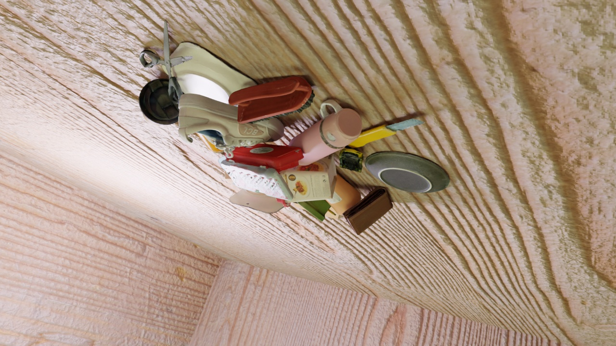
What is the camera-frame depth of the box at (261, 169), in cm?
90.2
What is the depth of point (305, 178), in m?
0.914
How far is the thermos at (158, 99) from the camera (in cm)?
91.7
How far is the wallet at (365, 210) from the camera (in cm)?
108.6
